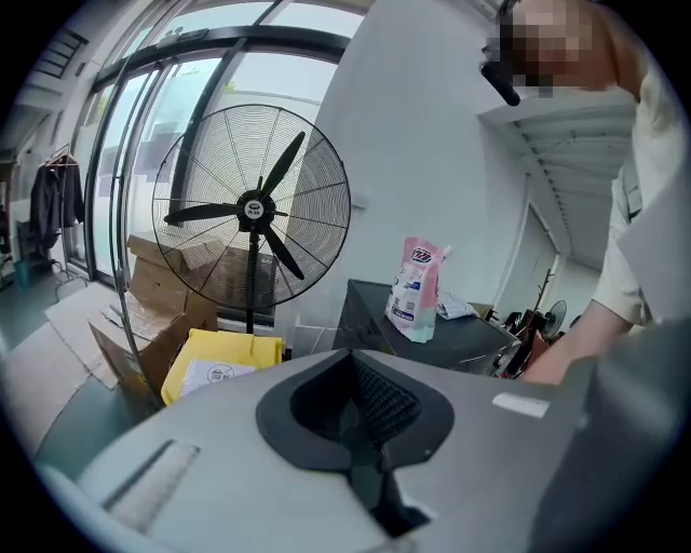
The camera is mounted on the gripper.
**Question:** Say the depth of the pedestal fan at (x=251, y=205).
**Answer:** 44.9 centimetres

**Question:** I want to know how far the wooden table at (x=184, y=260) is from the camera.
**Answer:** I don't see the wooden table anywhere in the frame.

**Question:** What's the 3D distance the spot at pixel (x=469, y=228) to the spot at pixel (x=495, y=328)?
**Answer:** 90.8 centimetres

